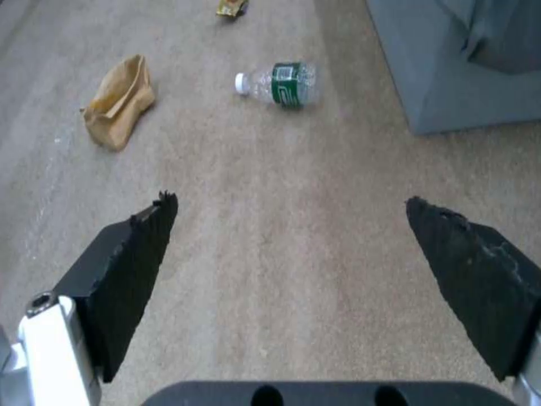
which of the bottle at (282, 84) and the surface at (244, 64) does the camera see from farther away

The farther one is the surface at (244, 64).

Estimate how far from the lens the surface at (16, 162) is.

612 mm.

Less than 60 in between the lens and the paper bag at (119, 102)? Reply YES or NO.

YES

